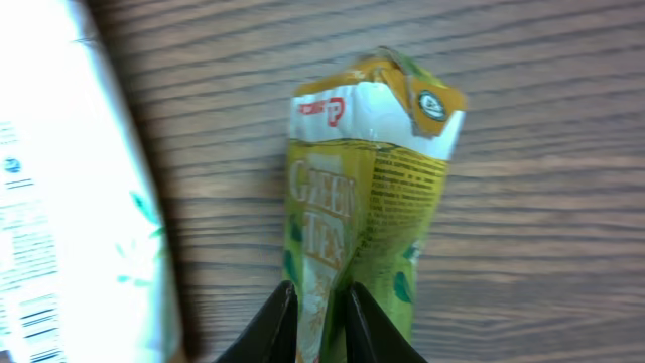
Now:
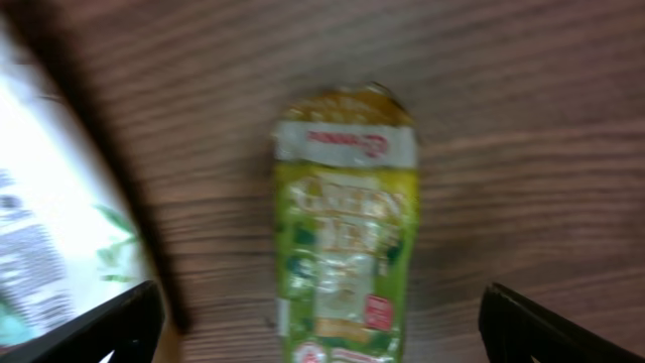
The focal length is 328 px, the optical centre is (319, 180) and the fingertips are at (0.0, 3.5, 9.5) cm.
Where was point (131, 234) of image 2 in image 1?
[155, 226]
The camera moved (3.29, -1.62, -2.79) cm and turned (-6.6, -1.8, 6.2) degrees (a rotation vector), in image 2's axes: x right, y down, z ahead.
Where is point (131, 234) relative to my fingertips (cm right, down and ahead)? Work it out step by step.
Match in image 1: (155, 226)
Lens distortion: small
Corrected for the turn = (155, 226) rotated by (6.6, 1.8, -6.2) degrees = (173, 204)
Disparity in x = 173 - 131 = 42 px
Pixels from centre = 173 - 319 = -146 px
Depth = (focal length * move right - pixels from centre * move ahead) / disparity = (328 * 3.29 - (-146) * (-2.79)) / 42 = (1079.12 - 407.34) / 42 = 671.78 / 42 = 16.0 cm
Right of the camera = (x - centre x) * depth / focal length = (131 - 319) * 16.0 / 328 = -9.2 cm
Down from the camera = (y - centre y) * depth / focal length = (234 - 180) * 16.0 / 328 = 2.6 cm
Offset = (right, down, depth) - fingertips = (-9.2, 2.6, 16.0) - (0.0, 3.5, 9.5) = (-9.2, -0.9, 6.5) cm
Is that point where the fingertips would close? no
